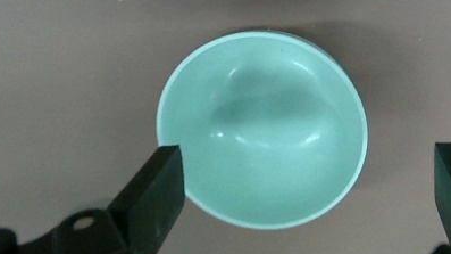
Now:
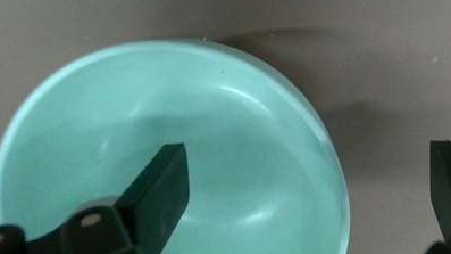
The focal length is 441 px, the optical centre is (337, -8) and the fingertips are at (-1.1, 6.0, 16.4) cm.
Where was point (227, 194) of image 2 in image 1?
[286, 129]
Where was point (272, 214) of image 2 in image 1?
[315, 142]
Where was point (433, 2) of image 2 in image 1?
out of view
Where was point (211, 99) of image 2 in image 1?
[277, 67]
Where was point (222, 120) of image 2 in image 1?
[283, 81]
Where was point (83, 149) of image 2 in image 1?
[199, 100]
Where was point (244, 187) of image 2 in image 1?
[298, 124]
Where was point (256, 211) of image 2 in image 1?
[304, 140]
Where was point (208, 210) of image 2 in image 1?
[274, 139]
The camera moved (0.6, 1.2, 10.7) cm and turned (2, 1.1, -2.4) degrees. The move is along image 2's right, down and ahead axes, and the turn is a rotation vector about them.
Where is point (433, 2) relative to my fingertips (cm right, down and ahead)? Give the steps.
Same point in image 1: out of view, so can't triangulate
Depth ≈ 19.9 cm
Right of the camera = (x − centre x) × depth ÷ focal length = (433 − 337) × 19.9 ÷ 441 = 4.3 cm
Down from the camera = (y − centre y) × depth ÷ focal length = (2 − (-8)) × 19.9 ÷ 441 = 0.5 cm
From the fingertips = (right, down, depth) − fingertips = (4.3, 0.5, 19.9) − (-1.1, 6.0, 16.4) = (5.4, -5.5, 3.5) cm
Between the fingers? no
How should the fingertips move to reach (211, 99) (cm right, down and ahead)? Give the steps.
Same point in image 1: (277, 67)
Lens distortion: small
Without the rotation = (277, 67) rotated by (-2, -1.1, 2.4) degrees = (264, 80)
Disparity in x = 264 − 211 = 53 px
Pixels from centre = 264 − 337 = -73 px
Depth = (focal length × move right − pixels from centre × move ahead) ÷ disparity = (441 × 0.6 − (-73) × 10.7) ÷ 53 = (264.6 − (-781.1)) ÷ 53 = 1045.7 ÷ 53 = 19.7 cm
Right of the camera = (x − centre x) × depth ÷ focal length = (211 − 337) × 19.7 ÷ 441 = -5.6 cm
Down from the camera = (y − centre y) × depth ÷ focal length = (99 − (-8)) × 19.7 ÷ 441 = 4.8 cm
From the fingertips = (right, down, depth) − fingertips = (-5.6, 4.8, 19.7) − (-1.1, 6.0, 16.4) = (-4.5, -1.2, 3.3) cm
Between the fingers? no
